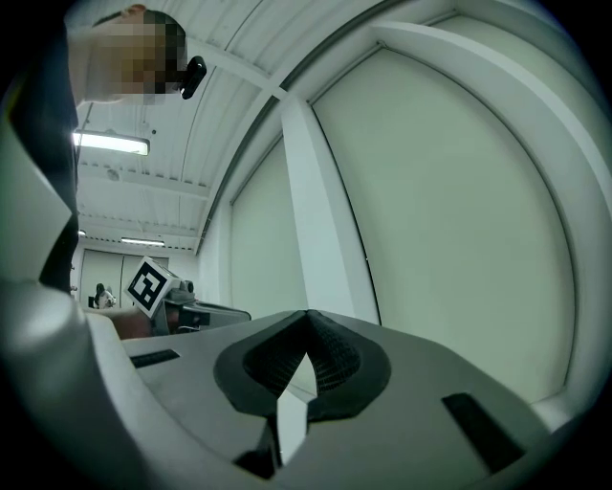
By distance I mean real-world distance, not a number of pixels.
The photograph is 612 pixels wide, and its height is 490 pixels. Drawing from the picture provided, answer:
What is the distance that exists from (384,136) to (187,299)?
91.9 centimetres

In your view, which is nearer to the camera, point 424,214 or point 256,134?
point 424,214

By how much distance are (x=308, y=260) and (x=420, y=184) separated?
548 mm

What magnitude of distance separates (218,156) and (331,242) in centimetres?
213.6

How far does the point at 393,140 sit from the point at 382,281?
2.103 ft

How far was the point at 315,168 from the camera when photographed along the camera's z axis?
2.073 feet

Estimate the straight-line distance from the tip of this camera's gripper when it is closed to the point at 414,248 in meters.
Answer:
0.539

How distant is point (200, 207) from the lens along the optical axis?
2609mm

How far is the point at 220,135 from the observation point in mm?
1390

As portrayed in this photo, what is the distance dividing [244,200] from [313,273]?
1641 mm

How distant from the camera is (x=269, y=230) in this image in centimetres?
119.3

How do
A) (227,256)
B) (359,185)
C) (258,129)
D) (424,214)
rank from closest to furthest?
(424,214)
(359,185)
(258,129)
(227,256)

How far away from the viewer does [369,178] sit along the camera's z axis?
614 mm

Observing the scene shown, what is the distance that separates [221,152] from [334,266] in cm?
215.2

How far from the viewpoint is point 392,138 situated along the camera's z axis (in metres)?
0.533

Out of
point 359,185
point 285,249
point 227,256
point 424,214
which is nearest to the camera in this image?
point 424,214

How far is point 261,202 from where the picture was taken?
54.31 inches

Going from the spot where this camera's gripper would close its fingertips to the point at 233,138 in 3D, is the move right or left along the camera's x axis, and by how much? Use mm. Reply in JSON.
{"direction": "left", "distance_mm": 832}

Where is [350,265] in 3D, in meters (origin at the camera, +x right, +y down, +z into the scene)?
(0.153, 0.084, 0.502)

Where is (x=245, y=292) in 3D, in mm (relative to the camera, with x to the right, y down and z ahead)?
(-674, 543, 1444)

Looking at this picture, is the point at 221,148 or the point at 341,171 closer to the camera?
the point at 341,171

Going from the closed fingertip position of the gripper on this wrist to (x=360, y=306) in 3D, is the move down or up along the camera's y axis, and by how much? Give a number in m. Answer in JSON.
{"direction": "down", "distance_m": 0.169}

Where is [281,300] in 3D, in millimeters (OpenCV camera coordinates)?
(-184, 409, 970)

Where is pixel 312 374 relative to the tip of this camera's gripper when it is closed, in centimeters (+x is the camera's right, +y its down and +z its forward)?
(3.4, 72.1, 56.2)

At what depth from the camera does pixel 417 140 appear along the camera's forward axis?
1.485 ft

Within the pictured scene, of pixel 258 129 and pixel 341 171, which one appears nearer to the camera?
pixel 341 171

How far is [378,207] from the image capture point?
57.8 centimetres
